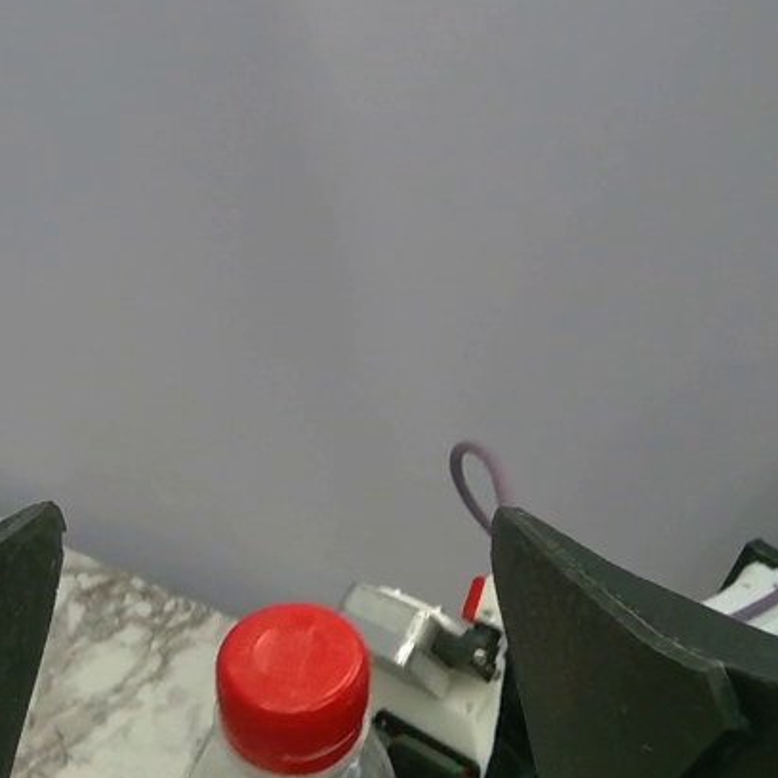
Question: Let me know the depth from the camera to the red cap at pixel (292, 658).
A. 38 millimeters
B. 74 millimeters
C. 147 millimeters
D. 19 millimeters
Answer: C.

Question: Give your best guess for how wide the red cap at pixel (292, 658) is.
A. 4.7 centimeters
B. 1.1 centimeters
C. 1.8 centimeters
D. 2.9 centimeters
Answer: D.

